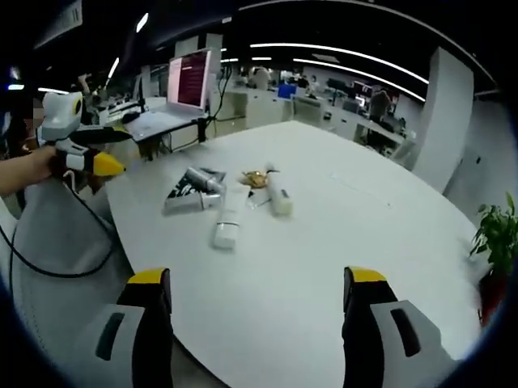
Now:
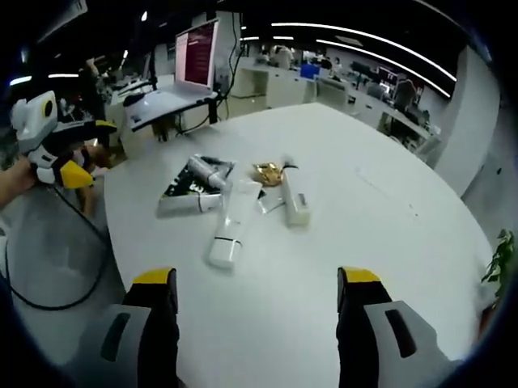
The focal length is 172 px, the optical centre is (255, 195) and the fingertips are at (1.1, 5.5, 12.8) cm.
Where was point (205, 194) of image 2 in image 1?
[205, 194]
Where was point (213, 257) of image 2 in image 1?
[218, 236]
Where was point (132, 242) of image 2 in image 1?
[140, 236]
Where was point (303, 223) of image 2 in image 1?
[287, 212]
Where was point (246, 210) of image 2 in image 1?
[240, 204]
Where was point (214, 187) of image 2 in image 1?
[212, 189]
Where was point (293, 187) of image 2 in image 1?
[276, 185]
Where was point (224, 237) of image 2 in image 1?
[225, 222]
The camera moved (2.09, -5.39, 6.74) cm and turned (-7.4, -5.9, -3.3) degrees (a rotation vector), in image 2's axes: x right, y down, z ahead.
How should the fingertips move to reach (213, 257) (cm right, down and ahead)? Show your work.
Same point in image 1: (218, 236)
Lens distortion: small
With the camera's turn undone = (218, 236) rotated by (7.4, 5.9, 3.3) degrees = (235, 211)
Shift in y = 211 - 257 = -46 px
Pixels from centre = 211 - 195 = 16 px
Depth = (focal length * move down - pixels from centre * move ahead) / shift = (172 * (-5.39) - 16 * 6.74) / (-46) = (-927.08 - 107.84) / (-46) = -1034.92 / (-46) = 22.5 cm
Right of the camera: about -6.0 cm
Down from the camera: about 8.8 cm
From the fingertips = (right, down, depth) - fingertips = (-6.0, 8.8, 22.5) - (1.1, 5.5, 12.8) = (-7.1, 3.3, 9.7) cm
Would the fingertips close on that exact spot? no
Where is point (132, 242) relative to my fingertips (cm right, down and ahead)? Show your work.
Same point in image 1: (140, 236)
Lens distortion: too large to triangulate
Depth: about 24.5 cm
Right of the camera: about -22.5 cm
Down from the camera: about 8.6 cm
From the fingertips = (right, down, depth) - fingertips = (-22.5, 8.6, 24.5) - (1.1, 5.5, 12.8) = (-23.6, 3.1, 11.7) cm
Would the fingertips close on that exact spot? no
